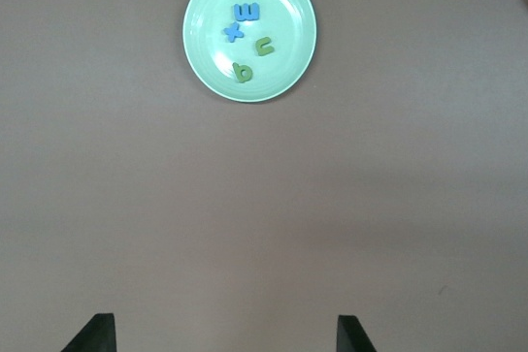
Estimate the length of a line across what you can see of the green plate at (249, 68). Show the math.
Physical span ≈ 19.9 cm
Opposite edges: (182, 31), (315, 31)
Span in pixels = 315 − 182 = 133 px
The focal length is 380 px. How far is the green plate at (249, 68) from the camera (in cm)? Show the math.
Depth = focal length × physical span ÷ span in pixels = 380 × 19.9 ÷ 133 = 56.9 cm
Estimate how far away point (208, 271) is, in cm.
66.0
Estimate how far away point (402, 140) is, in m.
0.607
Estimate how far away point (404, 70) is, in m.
0.587
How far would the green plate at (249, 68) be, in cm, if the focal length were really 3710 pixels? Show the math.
Depth = focal length × physical span ÷ span in pixels = 3710 × 19.9 ÷ 133 = 555.1 cm
